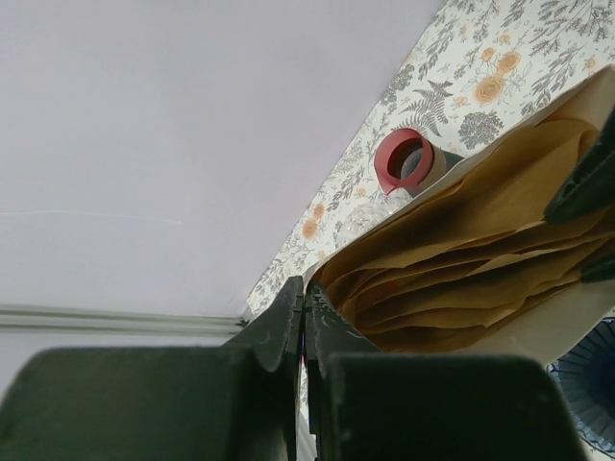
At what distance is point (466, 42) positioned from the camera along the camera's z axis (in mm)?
574

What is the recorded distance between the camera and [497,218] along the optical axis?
139 mm

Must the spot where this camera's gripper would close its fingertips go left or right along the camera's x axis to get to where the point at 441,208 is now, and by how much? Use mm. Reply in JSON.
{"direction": "right", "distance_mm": 54}

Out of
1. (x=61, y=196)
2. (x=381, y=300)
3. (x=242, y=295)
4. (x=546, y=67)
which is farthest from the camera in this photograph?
(x=242, y=295)

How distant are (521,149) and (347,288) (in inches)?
3.33

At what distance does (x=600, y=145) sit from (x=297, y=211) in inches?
26.53

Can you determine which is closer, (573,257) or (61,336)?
(573,257)

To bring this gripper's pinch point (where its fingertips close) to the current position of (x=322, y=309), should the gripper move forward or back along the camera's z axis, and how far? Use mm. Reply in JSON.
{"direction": "back", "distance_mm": 47}

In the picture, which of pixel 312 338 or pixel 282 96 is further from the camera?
pixel 282 96

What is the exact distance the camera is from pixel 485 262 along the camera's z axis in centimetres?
14.2

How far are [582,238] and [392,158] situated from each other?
36.7 centimetres

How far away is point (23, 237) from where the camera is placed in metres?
0.530

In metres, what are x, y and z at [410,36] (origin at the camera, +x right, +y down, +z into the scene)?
(0.175, -0.338, 0.637)

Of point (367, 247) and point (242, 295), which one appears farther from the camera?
point (242, 295)

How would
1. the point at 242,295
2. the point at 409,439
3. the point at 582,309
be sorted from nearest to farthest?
the point at 409,439 → the point at 582,309 → the point at 242,295

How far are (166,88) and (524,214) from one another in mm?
495

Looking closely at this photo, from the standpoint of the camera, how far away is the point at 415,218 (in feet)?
0.476

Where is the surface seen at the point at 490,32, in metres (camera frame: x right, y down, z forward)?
(0.268, -0.299, 0.548)

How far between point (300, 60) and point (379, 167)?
0.227 metres

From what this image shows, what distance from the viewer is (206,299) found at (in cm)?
78.8

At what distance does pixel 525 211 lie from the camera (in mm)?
135

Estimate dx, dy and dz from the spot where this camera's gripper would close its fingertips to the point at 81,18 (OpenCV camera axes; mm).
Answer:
(-254, -262, 267)

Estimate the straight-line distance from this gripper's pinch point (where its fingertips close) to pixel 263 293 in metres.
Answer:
0.677

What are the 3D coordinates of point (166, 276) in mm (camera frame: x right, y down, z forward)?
(-266, 79, 699)

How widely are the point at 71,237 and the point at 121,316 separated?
0.197 m

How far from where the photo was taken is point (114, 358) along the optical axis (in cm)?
3.3

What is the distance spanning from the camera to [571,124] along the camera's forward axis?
0.440ft
